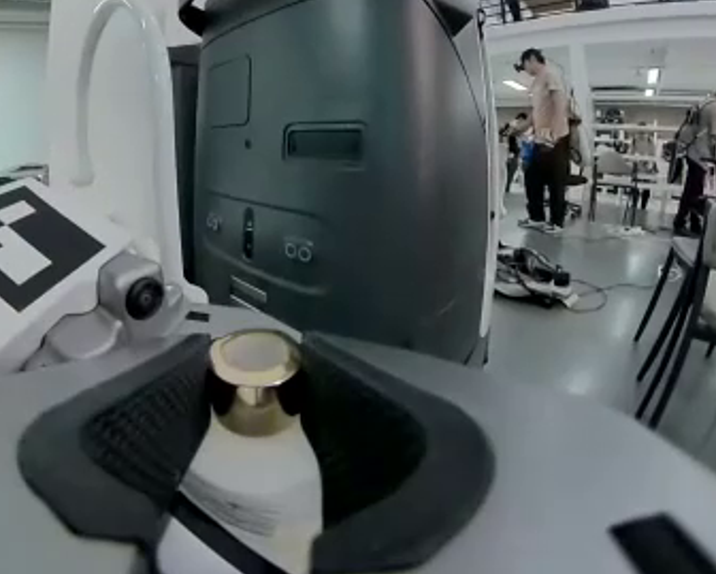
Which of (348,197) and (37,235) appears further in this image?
(348,197)

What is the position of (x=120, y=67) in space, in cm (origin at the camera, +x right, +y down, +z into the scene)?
(-43.1, -39.5, 39.2)

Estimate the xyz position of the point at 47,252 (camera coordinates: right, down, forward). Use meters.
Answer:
(-0.112, -0.004, 0.085)

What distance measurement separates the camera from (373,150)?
386 mm

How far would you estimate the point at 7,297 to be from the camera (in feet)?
0.222

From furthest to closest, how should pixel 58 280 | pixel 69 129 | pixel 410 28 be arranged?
pixel 69 129, pixel 410 28, pixel 58 280

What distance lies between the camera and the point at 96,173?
455 mm

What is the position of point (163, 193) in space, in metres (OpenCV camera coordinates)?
(-0.118, -0.053, 0.168)

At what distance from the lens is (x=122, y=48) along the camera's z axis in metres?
0.378

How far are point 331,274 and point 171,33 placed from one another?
892mm

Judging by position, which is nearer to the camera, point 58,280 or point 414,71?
point 58,280

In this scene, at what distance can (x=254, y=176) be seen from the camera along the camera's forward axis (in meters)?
0.474

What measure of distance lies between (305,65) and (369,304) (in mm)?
343

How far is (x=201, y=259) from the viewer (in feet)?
2.099

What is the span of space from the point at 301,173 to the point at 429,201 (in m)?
0.179

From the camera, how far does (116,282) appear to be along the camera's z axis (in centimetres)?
10.0

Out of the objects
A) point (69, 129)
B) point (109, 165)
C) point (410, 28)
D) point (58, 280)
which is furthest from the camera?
point (109, 165)

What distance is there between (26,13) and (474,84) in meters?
4.341

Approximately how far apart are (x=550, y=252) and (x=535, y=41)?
3.544 meters

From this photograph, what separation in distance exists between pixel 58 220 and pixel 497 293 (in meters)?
1.755

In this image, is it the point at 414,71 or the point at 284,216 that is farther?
the point at 284,216

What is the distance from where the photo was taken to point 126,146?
1.540 feet

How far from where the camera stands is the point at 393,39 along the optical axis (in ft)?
1.094
